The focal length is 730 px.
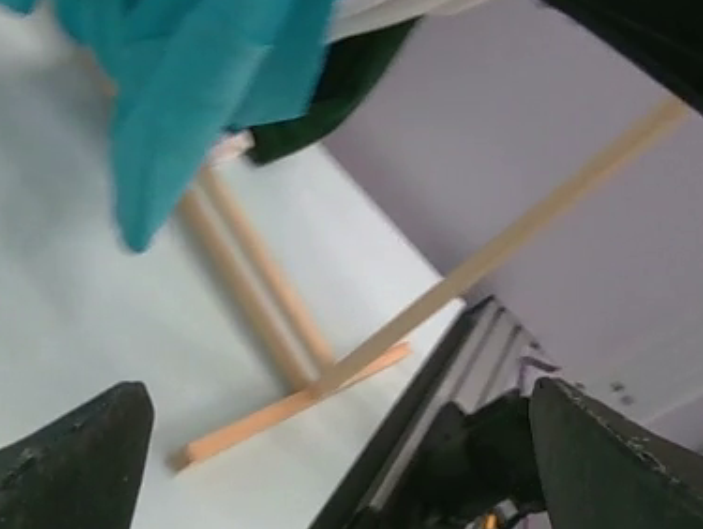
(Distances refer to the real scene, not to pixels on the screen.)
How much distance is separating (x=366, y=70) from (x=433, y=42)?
14.7 centimetres

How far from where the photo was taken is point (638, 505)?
0.325 feet

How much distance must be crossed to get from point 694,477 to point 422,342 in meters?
0.640

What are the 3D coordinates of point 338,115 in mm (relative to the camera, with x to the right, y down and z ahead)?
(-14, -134, 683)

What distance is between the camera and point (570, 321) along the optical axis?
32.98 inches

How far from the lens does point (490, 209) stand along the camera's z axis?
820 mm

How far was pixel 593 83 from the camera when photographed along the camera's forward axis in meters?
0.731

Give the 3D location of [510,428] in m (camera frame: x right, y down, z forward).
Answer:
(0.112, 0.117, 0.531)

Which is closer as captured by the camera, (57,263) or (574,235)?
(57,263)

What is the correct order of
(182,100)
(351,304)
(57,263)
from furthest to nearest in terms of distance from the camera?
(351,304) → (57,263) → (182,100)

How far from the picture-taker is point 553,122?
0.759 m

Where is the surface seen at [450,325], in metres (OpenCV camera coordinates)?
(0.102, 0.064, 0.789)

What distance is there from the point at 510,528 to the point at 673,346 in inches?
8.49

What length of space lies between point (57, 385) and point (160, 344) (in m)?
0.085

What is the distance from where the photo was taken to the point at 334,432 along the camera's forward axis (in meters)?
0.584

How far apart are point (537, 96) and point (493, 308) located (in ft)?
0.769

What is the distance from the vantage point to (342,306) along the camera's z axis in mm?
681

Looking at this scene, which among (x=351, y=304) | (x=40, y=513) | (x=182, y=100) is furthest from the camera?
(x=351, y=304)

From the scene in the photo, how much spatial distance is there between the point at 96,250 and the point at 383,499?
11.13 inches

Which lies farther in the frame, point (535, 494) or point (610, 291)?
point (610, 291)

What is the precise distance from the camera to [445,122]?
2.626 ft

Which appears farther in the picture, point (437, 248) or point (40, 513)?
point (437, 248)

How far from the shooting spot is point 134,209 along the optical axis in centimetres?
40.9
